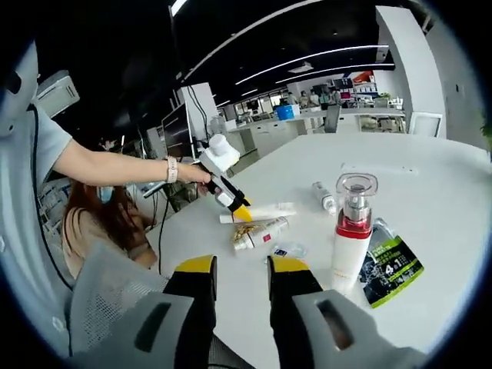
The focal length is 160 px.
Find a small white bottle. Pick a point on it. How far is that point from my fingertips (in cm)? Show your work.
Where the fingertips would meet: at (257, 250), depth ≈ 12.8 cm
Small white bottle: at (269, 231), depth ≈ 30.1 cm
Forward = object depth - fingertip depth = 30.1 - 12.8 = 17.3 cm
Right of the fingertips ≈ 3.9 cm
Down from the fingertips ≈ 3.5 cm
Straight-line distance = sqrt(forward^2 + right^2 + down^2) = sqrt(17.3^2 + 3.9^2 + 3.5^2) = 18.1 cm
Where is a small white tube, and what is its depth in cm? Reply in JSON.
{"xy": [282, 209], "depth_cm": 36.6}
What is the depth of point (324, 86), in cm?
406.6
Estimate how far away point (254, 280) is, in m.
0.23
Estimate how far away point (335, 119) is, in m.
1.64
